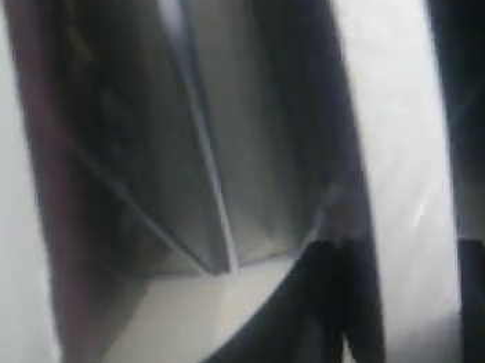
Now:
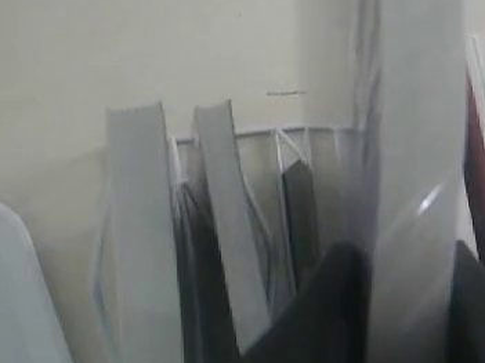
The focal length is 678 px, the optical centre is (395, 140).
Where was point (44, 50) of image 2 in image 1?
out of view
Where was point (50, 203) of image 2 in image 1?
out of view
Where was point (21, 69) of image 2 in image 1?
out of view
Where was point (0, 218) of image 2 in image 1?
out of view
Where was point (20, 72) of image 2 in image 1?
out of view
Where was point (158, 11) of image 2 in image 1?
out of view
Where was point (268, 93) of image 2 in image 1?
out of view
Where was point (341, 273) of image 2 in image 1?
on the gripper
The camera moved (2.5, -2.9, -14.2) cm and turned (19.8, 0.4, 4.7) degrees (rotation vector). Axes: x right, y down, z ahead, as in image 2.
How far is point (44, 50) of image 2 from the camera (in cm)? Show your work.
In image 1: out of view, so can't triangulate
Estimated depth ~ 42.3 cm
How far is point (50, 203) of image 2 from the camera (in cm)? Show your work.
In image 1: out of view, so can't triangulate
Estimated depth ~ 40.1 cm
